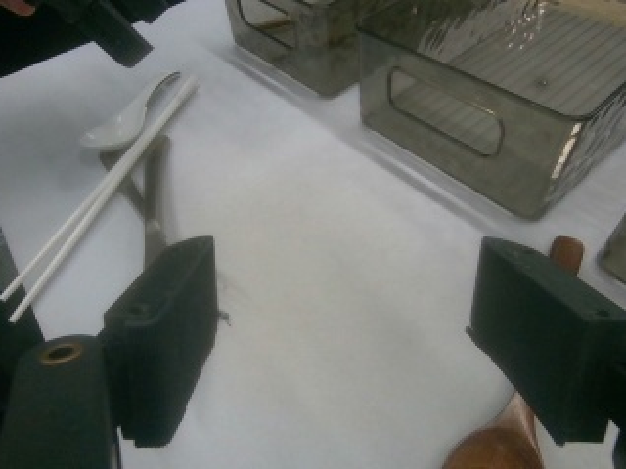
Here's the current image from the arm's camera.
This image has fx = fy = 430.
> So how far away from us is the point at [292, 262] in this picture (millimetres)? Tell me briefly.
Somewhere near 259 millimeters.
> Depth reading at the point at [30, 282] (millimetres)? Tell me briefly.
Close to 272 millimeters.
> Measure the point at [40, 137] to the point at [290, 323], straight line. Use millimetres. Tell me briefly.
Estimated: 296 millimeters.
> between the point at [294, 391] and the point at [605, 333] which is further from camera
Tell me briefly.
My answer is the point at [294, 391].
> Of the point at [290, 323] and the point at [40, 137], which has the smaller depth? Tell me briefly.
The point at [290, 323] is closer.
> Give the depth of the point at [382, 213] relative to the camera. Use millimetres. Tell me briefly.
About 275 millimeters from the camera.
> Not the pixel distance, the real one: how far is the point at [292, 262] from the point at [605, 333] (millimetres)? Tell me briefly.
I'd say 200 millimeters.
